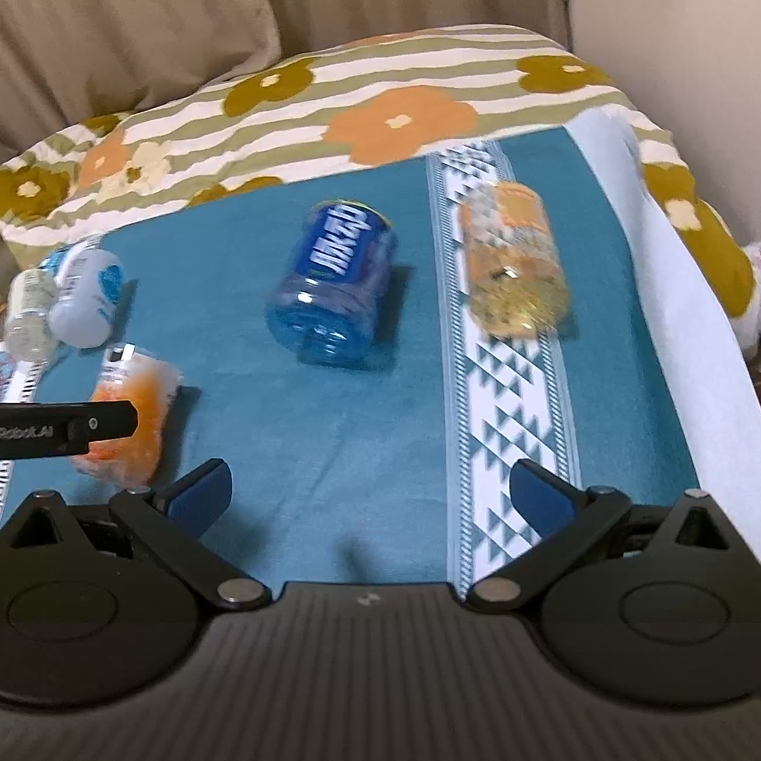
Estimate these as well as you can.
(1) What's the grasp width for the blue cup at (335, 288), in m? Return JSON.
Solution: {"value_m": 0.058}
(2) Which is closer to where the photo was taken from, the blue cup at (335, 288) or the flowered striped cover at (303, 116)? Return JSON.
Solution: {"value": "blue cup"}
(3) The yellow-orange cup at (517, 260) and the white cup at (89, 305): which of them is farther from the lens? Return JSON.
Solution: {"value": "white cup"}
